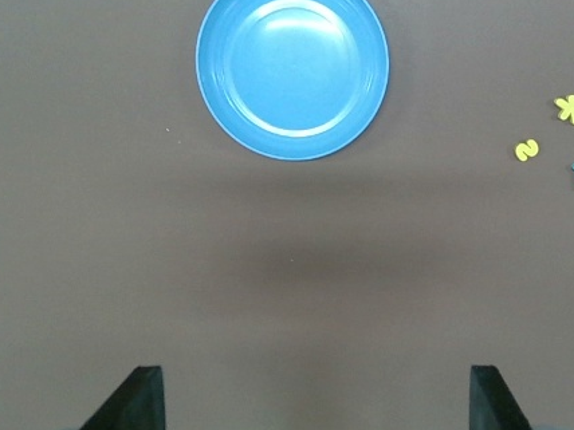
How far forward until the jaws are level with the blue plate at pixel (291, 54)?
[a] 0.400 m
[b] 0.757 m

[a] 0.400 m

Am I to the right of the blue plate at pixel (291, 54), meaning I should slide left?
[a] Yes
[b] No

[a] Yes

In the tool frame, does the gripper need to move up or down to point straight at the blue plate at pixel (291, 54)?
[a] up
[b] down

[a] up

